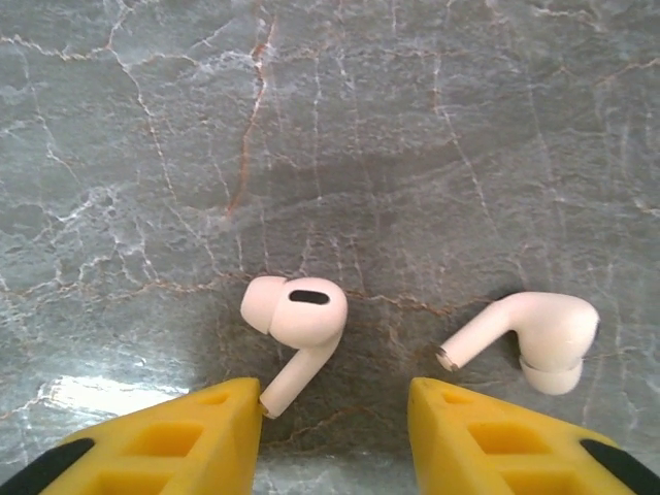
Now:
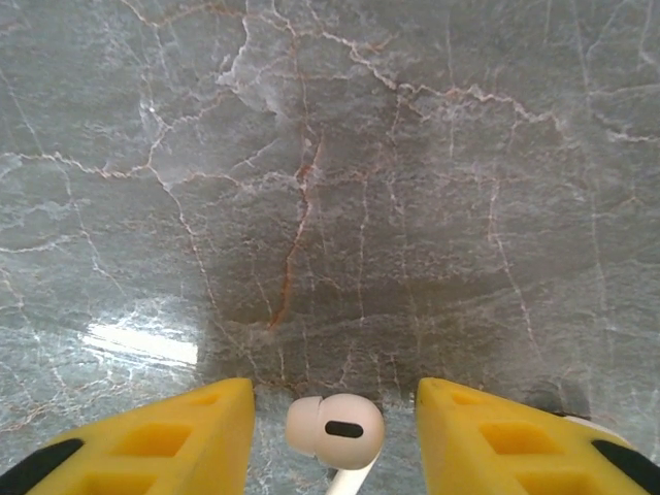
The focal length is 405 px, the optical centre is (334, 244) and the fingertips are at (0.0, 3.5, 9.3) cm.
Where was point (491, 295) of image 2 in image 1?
[443, 168]
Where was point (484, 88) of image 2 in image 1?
out of view
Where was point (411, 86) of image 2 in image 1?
out of view
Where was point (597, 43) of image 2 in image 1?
out of view
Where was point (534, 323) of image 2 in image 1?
[487, 197]
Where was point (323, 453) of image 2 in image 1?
[282, 326]
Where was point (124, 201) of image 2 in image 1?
[82, 83]
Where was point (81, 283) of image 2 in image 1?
[34, 172]
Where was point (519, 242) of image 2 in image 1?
[464, 114]
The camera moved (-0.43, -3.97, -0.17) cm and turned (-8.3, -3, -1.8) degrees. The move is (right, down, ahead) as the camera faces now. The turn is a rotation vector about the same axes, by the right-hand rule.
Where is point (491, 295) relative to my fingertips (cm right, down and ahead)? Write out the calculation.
Same point in image 1: (443, 168)
Lens distortion: small
With the camera's turn undone = (443, 168) rotated by (8.3, 3, 1.8) degrees = (474, 107)
Shift in y = 107 - 295 = -188 px
Pixels from centre = 107 - 244 = -137 px
Depth = (focal length * move down - pixels from centre * move ahead) / shift = (405 * (-3.97) - (-137) * (-0.17)) / (-188) = (-1607.85 - 23.29) / (-188) = -1631.14 / (-188) = 8.7 cm
Right of the camera = (x - centre x) * depth / focal length = (491 - 334) * 8.7 / 405 = 3.4 cm
Down from the camera = (y - centre y) * depth / focal length = (295 - 244) * 8.7 / 405 = 1.1 cm
Offset = (right, down, depth) - fingertips = (3.4, 1.1, 8.7) - (0.0, 3.5, 9.3) = (3.4, -2.4, -0.6) cm
Between the fingers? no
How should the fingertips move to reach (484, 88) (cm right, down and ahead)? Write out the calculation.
Same point in image 1: out of view, so can't triangulate
Depth by eye ≈ 7.6 cm
Right of the camera = (x - centre x) * depth / focal length = (484 - 334) * 7.6 / 405 = 2.8 cm
Down from the camera = (y - centre y) * depth / focal length = (88 - 244) * 7.6 / 405 = -2.9 cm
Offset = (right, down, depth) - fingertips = (2.8, -2.9, 7.6) - (0.0, 3.5, 9.3) = (2.8, -6.4, -1.7) cm
Between the fingers? no
